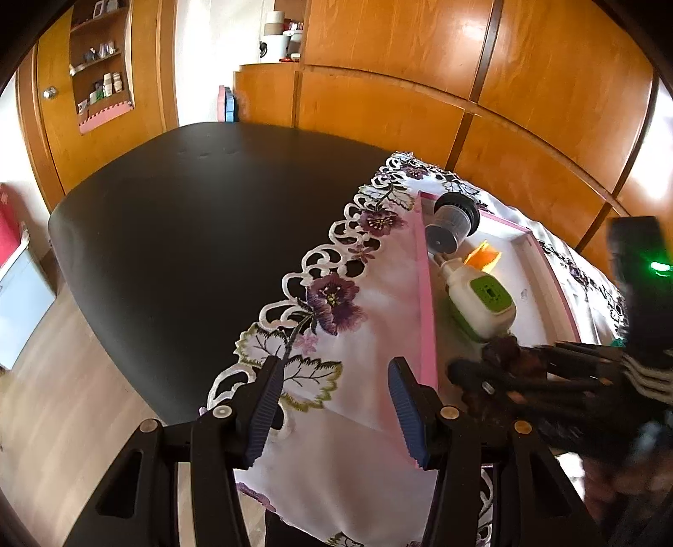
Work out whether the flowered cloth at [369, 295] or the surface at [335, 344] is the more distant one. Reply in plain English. Of the two, the flowered cloth at [369, 295] and the surface at [335, 344], the farther is the flowered cloth at [369, 295].
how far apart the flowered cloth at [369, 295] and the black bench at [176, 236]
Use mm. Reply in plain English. A string stretched from the flowered cloth at [369, 295] to the black bench at [176, 236] would measure 224 mm.
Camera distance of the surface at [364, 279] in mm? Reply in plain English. Seen from the camera, the surface at [364, 279] lies at a depth of 233 mm.
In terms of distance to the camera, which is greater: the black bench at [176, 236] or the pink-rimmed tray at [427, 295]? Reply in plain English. Between the black bench at [176, 236] and the pink-rimmed tray at [427, 295], the more distant from the lens is the black bench.
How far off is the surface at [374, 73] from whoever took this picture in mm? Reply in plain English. The camera is separated from the surface at [374, 73] by 382 mm.
